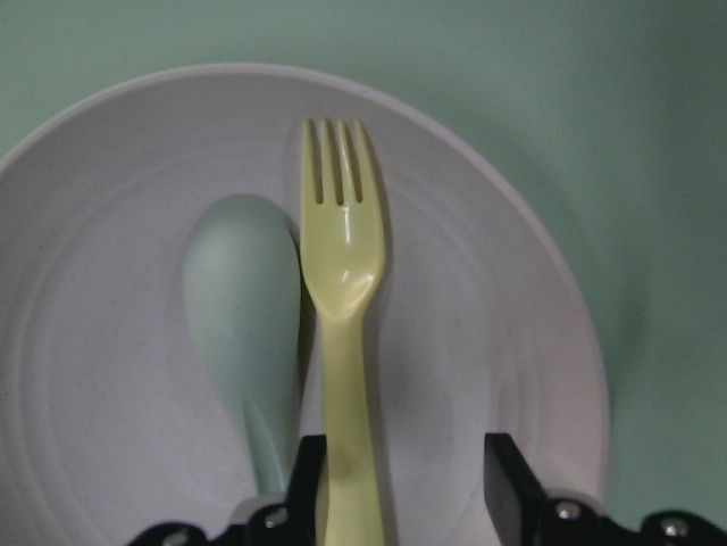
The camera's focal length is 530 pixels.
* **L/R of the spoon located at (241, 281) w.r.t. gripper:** left
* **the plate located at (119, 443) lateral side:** left
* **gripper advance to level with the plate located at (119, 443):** 1.3 cm
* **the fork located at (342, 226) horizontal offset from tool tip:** 1.9 cm to the left
